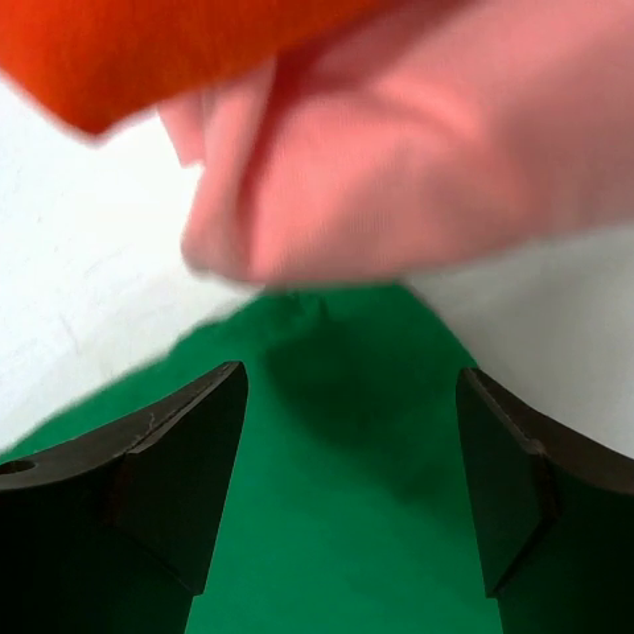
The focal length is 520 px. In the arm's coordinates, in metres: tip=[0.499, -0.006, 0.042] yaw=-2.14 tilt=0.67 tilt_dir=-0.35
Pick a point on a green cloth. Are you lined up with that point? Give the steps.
Green cloth: at (346, 538)
Spot straight below the gripper: (367, 355)
Error right in the image ≈ -0.007 m
Error up in the image ≈ -0.074 m
Image right, in the arm's axes = (cos(yaw), sin(yaw)) = (cos(-2.14), sin(-2.14)) = (-0.539, -0.842)
Image up, in the arm's axes = (-sin(yaw), cos(yaw)) = (0.842, -0.539)
Move = error right × image right + error up × image up = -0.007 × (-0.539, -0.842) + (-0.074) × (0.842, -0.539) = (-0.059, 0.046) m
Target = tip + move = (0.499, -0.006) + (-0.059, 0.046) = (0.440, 0.040) m
Distance to move = √((-0.059)² + 0.046²) = 0.075 m
Lined up (within 0.02 m)? 0.075 ≥ 0.02, so no
